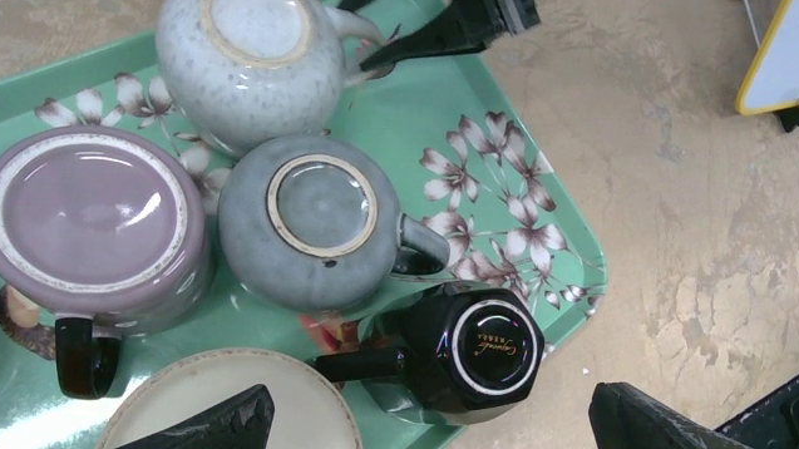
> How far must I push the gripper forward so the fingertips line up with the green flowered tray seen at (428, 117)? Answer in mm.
About 287 millimeters along the axis.
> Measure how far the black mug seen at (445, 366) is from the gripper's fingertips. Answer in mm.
About 108 millimeters straight-line.
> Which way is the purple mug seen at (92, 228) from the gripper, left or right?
Pretty sure it's left.
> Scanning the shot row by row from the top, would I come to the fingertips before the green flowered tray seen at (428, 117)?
No.
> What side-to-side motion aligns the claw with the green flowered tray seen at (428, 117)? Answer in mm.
23 millimeters left or so.
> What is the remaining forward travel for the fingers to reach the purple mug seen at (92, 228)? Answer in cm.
About 9.3 centimeters along the axis.
